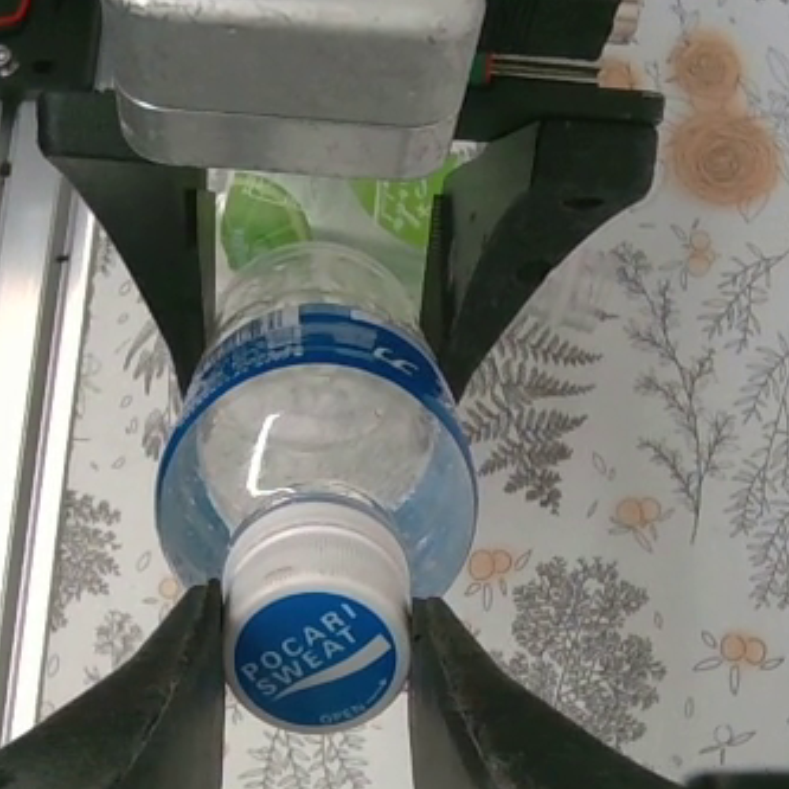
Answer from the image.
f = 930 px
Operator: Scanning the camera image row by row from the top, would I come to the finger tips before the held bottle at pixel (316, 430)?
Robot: No.
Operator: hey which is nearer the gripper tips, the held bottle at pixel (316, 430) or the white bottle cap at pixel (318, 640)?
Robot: Pretty sure it's the white bottle cap.
